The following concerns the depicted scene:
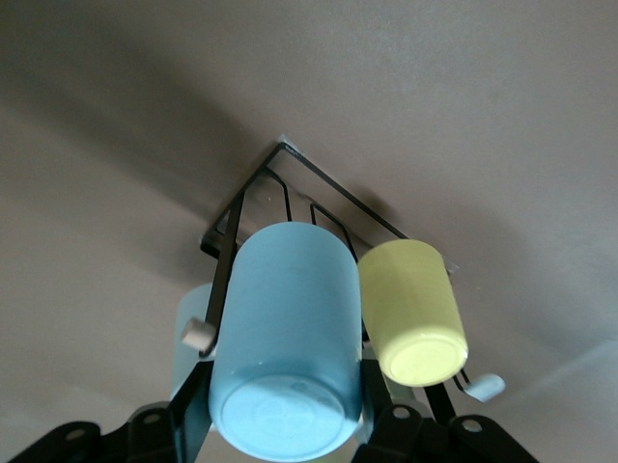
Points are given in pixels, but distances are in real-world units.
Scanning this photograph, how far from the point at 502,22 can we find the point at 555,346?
428 millimetres

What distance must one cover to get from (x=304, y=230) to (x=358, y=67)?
170 mm

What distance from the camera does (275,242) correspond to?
0.180 metres

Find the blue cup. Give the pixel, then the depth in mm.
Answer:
(287, 338), 131 mm

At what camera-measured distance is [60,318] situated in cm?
41.1

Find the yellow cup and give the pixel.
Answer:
[413,311]

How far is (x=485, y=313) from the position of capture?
1.504 feet

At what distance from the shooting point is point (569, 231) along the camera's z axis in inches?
15.65

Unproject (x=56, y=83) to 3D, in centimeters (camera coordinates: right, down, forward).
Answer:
(-19.5, -11.6, 28.2)

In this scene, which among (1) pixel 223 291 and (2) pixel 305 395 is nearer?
(2) pixel 305 395

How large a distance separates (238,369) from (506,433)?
0.082 m

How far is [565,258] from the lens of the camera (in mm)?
418

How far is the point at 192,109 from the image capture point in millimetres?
300

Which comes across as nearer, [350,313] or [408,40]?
[350,313]

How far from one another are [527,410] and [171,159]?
0.628 m

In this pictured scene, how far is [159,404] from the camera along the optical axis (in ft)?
0.405

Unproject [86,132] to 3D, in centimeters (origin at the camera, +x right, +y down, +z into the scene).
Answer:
(-18.5, -8.5, 30.4)

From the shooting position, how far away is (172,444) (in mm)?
97

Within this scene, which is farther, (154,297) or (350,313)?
(154,297)
